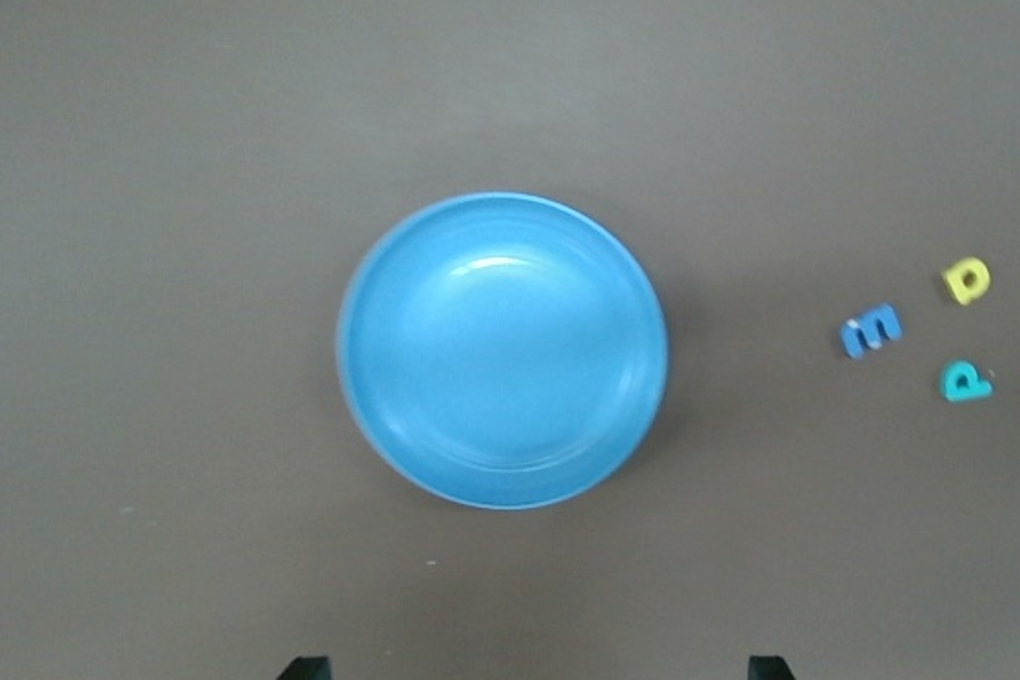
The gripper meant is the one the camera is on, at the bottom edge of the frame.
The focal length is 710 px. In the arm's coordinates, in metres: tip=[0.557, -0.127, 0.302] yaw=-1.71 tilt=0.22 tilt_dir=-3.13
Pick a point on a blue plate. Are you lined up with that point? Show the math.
Blue plate: pixel (503, 349)
Going straight down, the gripper lands at: (552, 362)
Gap right in the picture ≈ -0.031 m
Gap up in the picture ≈ 0.009 m
Picture right, in the arm's axes = (cos(yaw), sin(yaw)) = (cos(-1.71), sin(-1.71)) = (-0.139, -0.990)
Picture up, in the arm's axes = (-sin(yaw), cos(yaw)) = (0.990, -0.139)
Move = gap right × picture right + gap up × picture up = -0.031 × (-0.139, -0.990) + 0.009 × (0.990, -0.139) = (0.013, 0.029) m
Goal = tip + move = (0.557, -0.127) + (0.013, 0.029) = (0.570, -0.098) m
Length of the move = √(0.013² + 0.029²) = 0.032 m
Lined up (within 0.02 m)? 0.032 ≥ 0.02, so no
